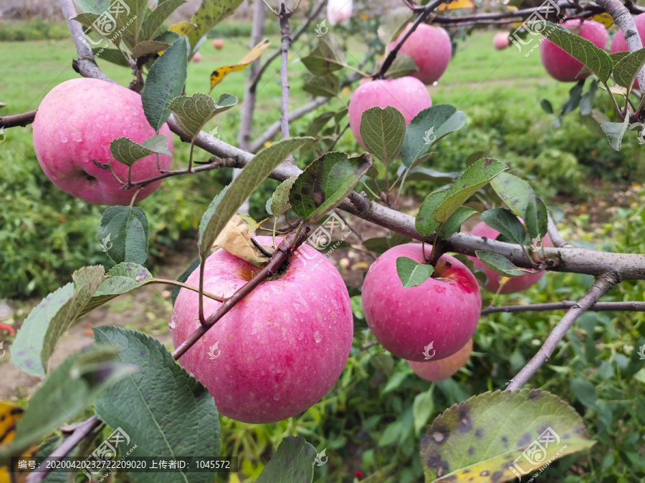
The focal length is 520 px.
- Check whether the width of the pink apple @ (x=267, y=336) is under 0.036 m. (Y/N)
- N
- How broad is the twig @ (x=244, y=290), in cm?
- ~0.4 cm
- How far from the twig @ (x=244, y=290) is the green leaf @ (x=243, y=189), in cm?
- ~5.8 cm
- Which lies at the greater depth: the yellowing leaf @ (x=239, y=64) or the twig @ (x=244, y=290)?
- the yellowing leaf
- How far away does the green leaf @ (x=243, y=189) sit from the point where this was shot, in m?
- ~0.203 m
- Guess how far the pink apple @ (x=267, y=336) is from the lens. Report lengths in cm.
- ~24.1 cm
